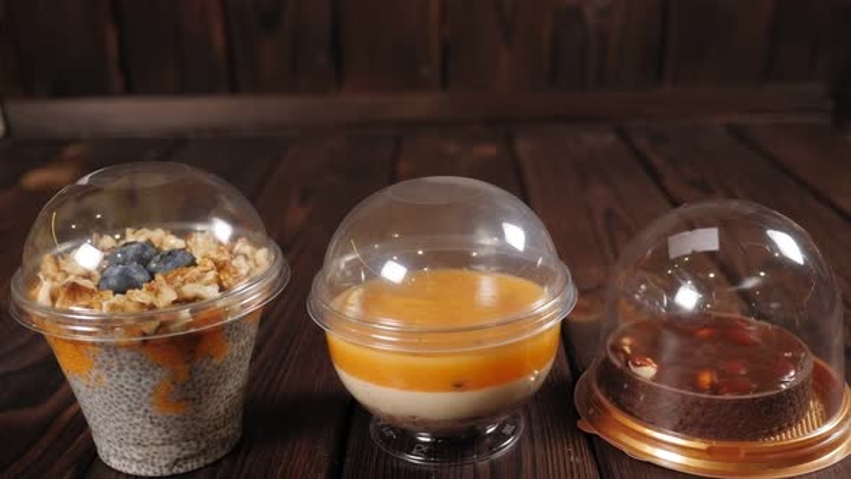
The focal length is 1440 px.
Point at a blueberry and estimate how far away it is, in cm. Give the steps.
Location: (123, 277)
Endpoints: (98, 283), (149, 274)
Span in the image = sqrt((149 - 98)^2 + (283 - 274)^2) = 52 px
Actual span: about 1.8 cm
Depth = focal length * actual span / span in the image = 1440 * 1.8 / 52 = 49.8 cm
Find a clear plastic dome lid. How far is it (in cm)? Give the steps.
Location: (144, 253)
Endpoints: (15, 276), (269, 238)
Span in the image = sqrt((269 - 15)^2 + (276 - 238)^2) = 257 px
Actual span: about 9.3 cm
Depth = focal length * actual span / span in the image = 1440 * 9.3 / 257 = 52.1 cm
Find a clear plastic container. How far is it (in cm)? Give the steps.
Location: (442, 313)
Endpoints: (436, 178), (447, 460)
Span in the image = sqrt((447 - 436)^2 + (460 - 178)^2) = 282 px
Actual span: about 10.2 cm
Depth = focal length * actual span / span in the image = 1440 * 10.2 / 282 = 52.1 cm
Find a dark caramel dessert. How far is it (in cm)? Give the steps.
Location: (708, 375)
Endpoints: (600, 367), (809, 385)
Span in the image = sqrt((809 - 600)^2 + (385 - 367)^2) = 210 px
Actual span: about 7.9 cm
Depth = focal length * actual span / span in the image = 1440 * 7.9 / 210 = 54.2 cm
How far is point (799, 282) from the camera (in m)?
0.559
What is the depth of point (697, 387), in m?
0.530
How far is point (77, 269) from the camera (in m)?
0.512
